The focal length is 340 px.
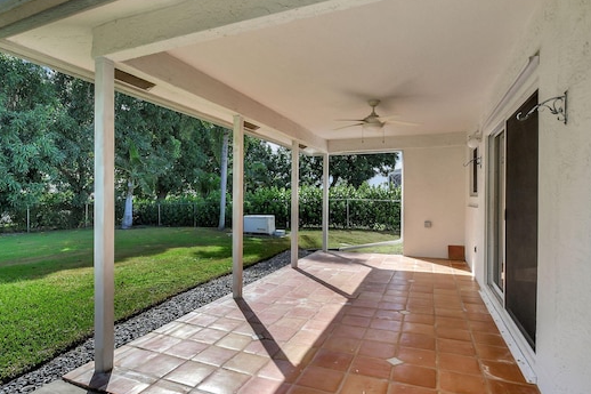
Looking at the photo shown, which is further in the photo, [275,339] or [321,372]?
[275,339]

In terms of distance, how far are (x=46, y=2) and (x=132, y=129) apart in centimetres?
1286

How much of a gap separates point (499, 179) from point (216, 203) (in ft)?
39.4

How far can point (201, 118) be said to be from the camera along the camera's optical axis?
5050mm

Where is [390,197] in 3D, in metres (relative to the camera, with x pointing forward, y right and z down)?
(13.47, 3.64, -0.01)

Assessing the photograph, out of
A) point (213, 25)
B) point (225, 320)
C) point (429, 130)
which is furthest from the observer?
point (429, 130)

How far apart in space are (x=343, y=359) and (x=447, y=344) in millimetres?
1100

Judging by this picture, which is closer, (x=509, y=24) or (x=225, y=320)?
(x=509, y=24)

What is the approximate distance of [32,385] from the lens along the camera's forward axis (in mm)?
2579

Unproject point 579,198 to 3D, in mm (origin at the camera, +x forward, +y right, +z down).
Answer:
(1928, 1515, 4)

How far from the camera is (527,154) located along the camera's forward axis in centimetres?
317

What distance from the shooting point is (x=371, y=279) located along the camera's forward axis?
6.06m

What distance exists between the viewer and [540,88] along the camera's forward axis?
2.59m

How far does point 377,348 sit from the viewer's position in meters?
3.34

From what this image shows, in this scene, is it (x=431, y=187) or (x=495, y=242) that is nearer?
(x=495, y=242)

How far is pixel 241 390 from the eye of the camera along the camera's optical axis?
2.60 meters

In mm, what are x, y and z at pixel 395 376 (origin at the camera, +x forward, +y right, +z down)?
(2841, 794, 1433)

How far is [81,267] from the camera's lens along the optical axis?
21.7 feet

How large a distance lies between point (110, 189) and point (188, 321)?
192 centimetres

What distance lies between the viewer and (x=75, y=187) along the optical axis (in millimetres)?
13948

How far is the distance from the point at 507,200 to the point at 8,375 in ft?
16.3

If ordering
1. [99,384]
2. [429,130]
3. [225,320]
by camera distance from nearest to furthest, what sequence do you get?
[99,384] → [225,320] → [429,130]

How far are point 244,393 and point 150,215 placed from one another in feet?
48.3
